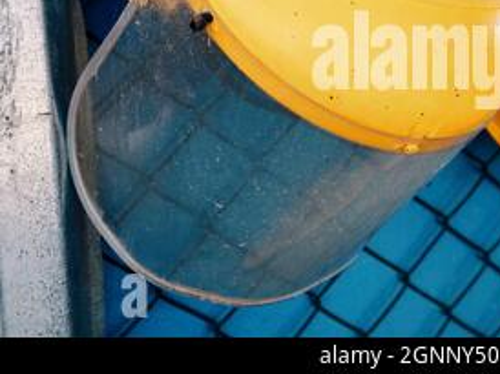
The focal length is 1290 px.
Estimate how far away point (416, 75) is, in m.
0.828
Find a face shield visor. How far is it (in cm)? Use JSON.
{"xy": [254, 99], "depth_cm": 83.8}
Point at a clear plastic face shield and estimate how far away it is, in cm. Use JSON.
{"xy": [218, 163], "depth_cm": 85.7}
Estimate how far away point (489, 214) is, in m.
1.232
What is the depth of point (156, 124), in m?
0.845
